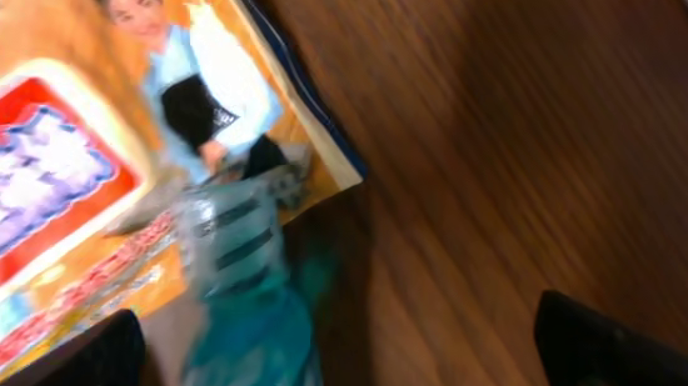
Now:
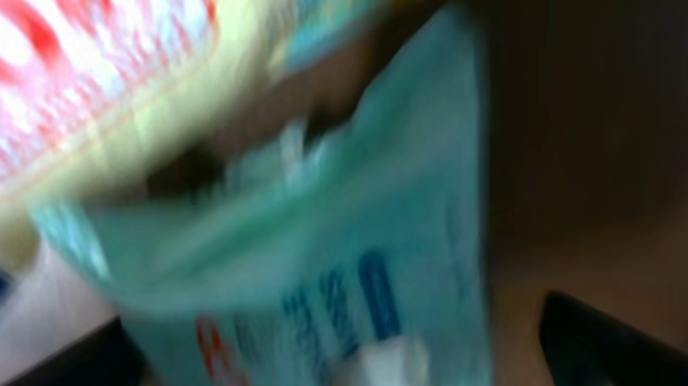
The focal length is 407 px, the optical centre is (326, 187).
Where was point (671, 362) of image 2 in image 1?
on the gripper
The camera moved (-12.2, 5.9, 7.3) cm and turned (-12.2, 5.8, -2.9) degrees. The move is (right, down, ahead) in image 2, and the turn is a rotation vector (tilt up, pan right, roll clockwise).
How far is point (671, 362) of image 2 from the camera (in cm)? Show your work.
In image 1: it moves with the camera, so can't triangulate
Depth: about 6.3 cm
